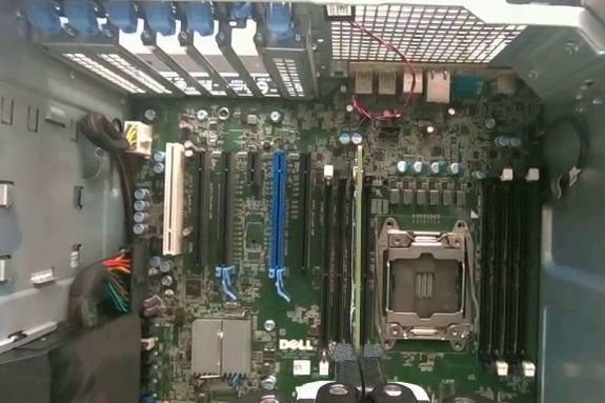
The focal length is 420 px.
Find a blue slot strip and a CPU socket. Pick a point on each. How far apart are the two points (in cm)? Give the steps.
Blue slot strip: at (277, 253), depth: about 32.3 cm
CPU socket: at (426, 291), depth: about 32.4 cm
Difference across the image: about 12.1 cm
Depth difference = 32.4 - 32.3 = 0.1 cm
Total distance = sqrt(difference across the image^2 + depth difference^2) = sqrt(12.1^2 + 0.1^2) = 12.1 cm
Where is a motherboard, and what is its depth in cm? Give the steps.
Pixel: (317, 226)
Edges: (150, 262), (533, 243)
Size in the image = sqrt((533 - 150)^2 + (262 - 243)^2) = 383 px
Physical size: about 30.1 cm
Distance from the camera = focal length * physical size / size in the image = 420 * 30.1 / 383 = 33.0 cm
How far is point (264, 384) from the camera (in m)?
0.324
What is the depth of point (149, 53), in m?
0.237
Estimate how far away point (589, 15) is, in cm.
19.4
